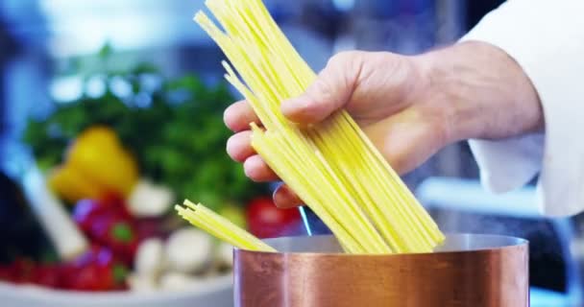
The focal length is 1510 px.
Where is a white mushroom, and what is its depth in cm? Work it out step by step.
Position in the image: (189, 250)
Endpoints: (166, 257), (212, 243)
Size in pixels = sqrt((212 - 166)^2 + (257 - 243)^2) = 48 px
True size ≈ 4.7 cm
Distance from the camera = focal length * true size / size in pixels = 1510 * 4.7 / 48 = 147.9 cm
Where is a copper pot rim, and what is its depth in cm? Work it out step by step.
Position in the image: (386, 255)
Endpoints: (233, 249), (527, 244)
Size in pixels = sqrt((527 - 233)^2 + (249 - 244)^2) = 294 px
True size ≈ 15.4 cm
Distance from the camera = focal length * true size / size in pixels = 1510 * 15.4 / 294 = 79.1 cm
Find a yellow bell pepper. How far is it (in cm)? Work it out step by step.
Position in the image: (95, 167)
Endpoints: (50, 185), (130, 153)
Size in pixels = sqrt((130 - 50)^2 + (185 - 153)^2) = 86 px
True size ≈ 8.9 cm
Distance from the camera = focal length * true size / size in pixels = 1510 * 8.9 / 86 = 156.3 cm
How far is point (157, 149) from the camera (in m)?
1.543
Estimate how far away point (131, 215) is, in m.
1.540
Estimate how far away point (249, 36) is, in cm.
82.0
